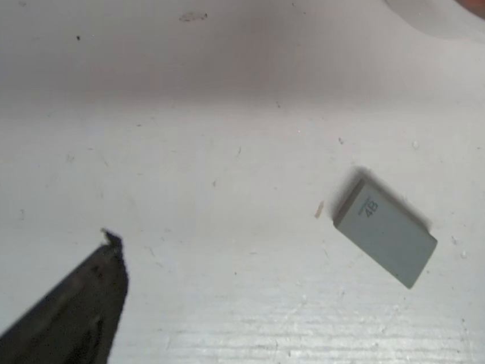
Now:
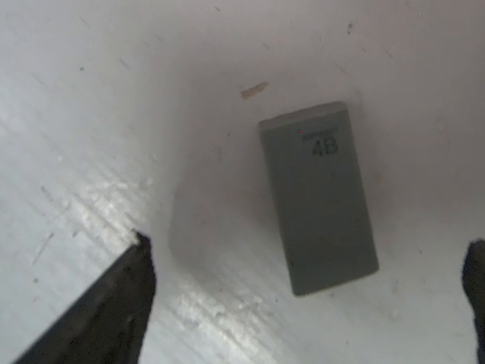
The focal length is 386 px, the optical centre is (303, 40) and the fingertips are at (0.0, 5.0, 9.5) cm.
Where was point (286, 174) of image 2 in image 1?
[363, 236]
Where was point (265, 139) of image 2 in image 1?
[342, 228]
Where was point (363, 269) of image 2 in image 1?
[430, 247]
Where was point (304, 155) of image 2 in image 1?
[364, 220]
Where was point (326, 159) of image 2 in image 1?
[375, 213]
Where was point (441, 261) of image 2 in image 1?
[466, 208]
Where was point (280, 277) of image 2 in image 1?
[395, 285]
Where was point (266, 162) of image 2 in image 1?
[350, 239]
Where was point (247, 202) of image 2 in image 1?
[355, 265]
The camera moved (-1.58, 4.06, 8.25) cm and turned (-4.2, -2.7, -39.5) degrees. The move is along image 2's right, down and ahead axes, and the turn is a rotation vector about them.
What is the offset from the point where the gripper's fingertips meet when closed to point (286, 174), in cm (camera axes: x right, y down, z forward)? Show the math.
Match in image 1: (363, 236)
Lens distortion: small, but non-square pixels can throw off triangulation
Depth ≈ 10.2 cm
Right of the camera ≈ -0.4 cm
Down from the camera ≈ 3.3 cm
From the fingertips = (right, down, depth) − fingertips = (-0.4, 3.3, 10.2) − (0.0, 5.0, 9.5) = (-0.4, -1.7, 0.7) cm
Between the fingers? maybe
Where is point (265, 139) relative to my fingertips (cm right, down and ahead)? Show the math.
Match in image 1: (342, 228)
Lens distortion: small, but non-square pixels can throw off triangulation
Depth ≈ 10.1 cm
Right of the camera ≈ -1.0 cm
Down from the camera ≈ 2.4 cm
From the fingertips = (right, down, depth) − fingertips = (-1.0, 2.4, 10.1) − (0.0, 5.0, 9.5) = (-1.0, -2.6, 0.6) cm
Between the fingers? no
